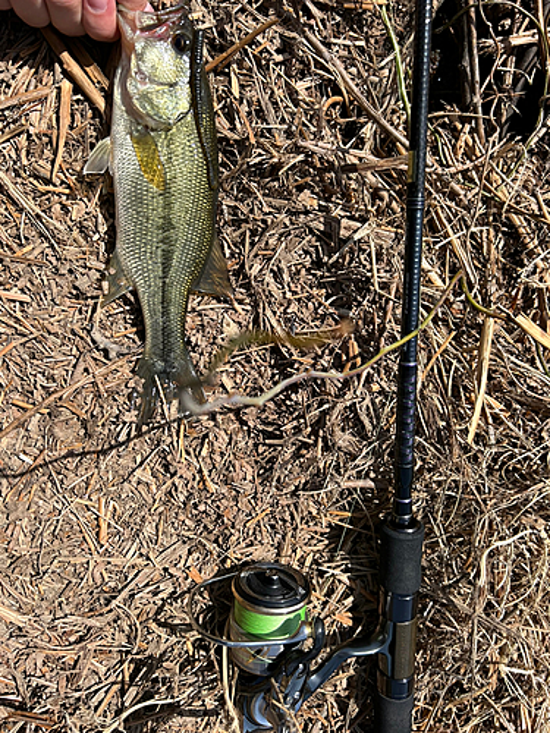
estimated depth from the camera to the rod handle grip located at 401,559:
48.8 centimeters.
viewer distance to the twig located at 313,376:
47.1 centimeters.
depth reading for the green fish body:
48.4 centimeters.
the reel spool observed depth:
48.4 centimeters.
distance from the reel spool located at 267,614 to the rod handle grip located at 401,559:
8.1 centimeters.
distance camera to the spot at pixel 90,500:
51.0 centimeters.
